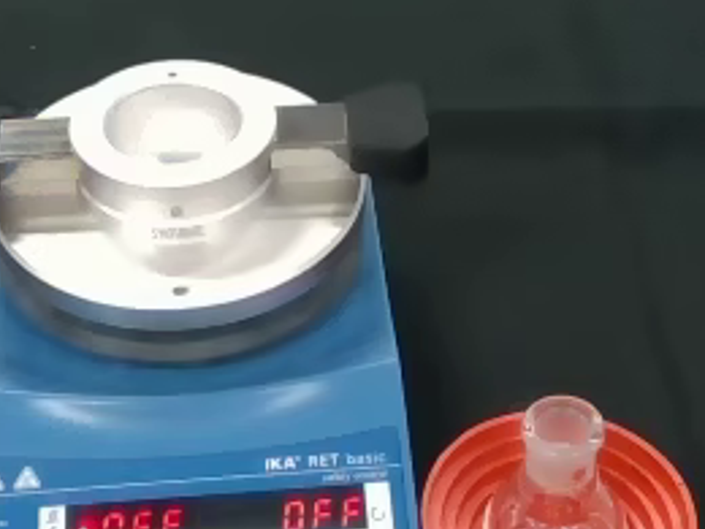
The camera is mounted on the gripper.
From the viewpoint of this photo, the round metal block seen at (177, 164) is 23.4in away.
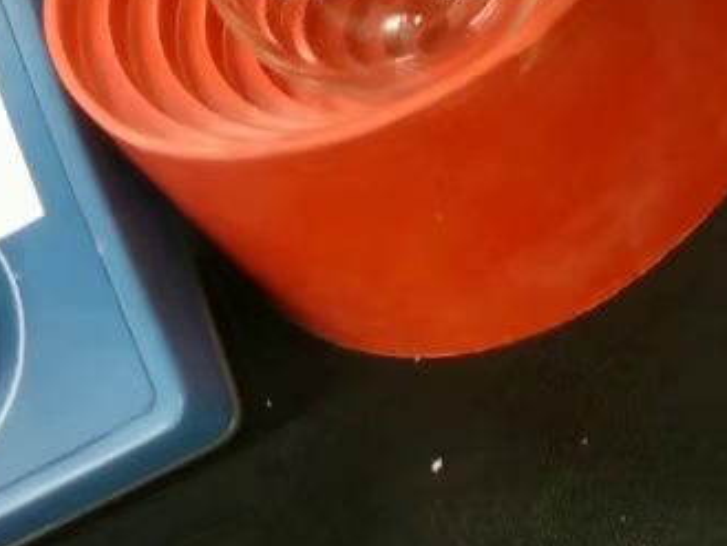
From the viewpoint of this photo, the stand seen at (460, 166) is 6.2in away.
